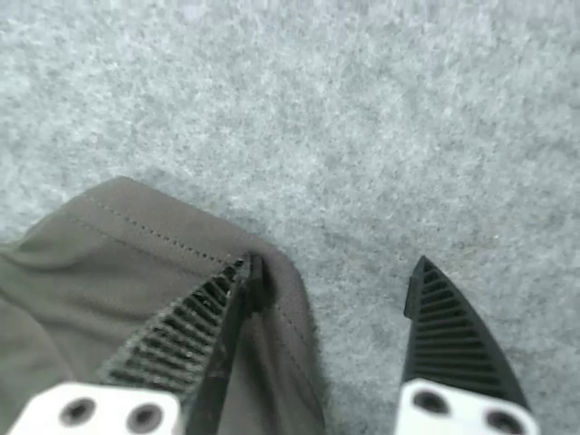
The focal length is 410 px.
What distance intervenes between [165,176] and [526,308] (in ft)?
0.372

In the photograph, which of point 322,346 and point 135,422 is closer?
point 135,422

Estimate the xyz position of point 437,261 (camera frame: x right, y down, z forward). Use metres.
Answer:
(0.044, 0.014, 0.121)

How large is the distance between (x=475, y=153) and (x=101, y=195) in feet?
0.355

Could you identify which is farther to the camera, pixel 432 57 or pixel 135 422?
pixel 432 57

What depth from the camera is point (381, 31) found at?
113 mm

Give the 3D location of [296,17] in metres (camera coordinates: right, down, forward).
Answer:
(0.003, -0.054, 0.114)

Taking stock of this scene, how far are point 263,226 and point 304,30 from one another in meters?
0.057

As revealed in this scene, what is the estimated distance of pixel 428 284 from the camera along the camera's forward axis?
0.109 metres

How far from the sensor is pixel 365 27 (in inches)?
4.47

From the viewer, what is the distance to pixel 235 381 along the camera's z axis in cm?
12.8

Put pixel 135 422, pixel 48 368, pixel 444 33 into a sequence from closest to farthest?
pixel 135 422 < pixel 444 33 < pixel 48 368

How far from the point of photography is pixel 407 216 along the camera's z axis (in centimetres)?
12.0

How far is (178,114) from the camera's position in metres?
0.120

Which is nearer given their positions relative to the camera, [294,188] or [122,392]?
[122,392]

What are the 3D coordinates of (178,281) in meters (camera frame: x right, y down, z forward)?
(-0.032, 0.021, 0.125)

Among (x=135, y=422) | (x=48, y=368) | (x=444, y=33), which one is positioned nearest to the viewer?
(x=135, y=422)

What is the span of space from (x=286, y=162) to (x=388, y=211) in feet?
0.108

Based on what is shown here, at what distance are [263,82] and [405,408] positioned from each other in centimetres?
8.9

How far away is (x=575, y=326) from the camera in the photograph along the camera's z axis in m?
0.121

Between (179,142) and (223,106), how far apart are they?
0.055 feet

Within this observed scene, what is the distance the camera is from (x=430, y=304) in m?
0.102

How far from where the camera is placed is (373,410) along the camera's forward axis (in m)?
0.129
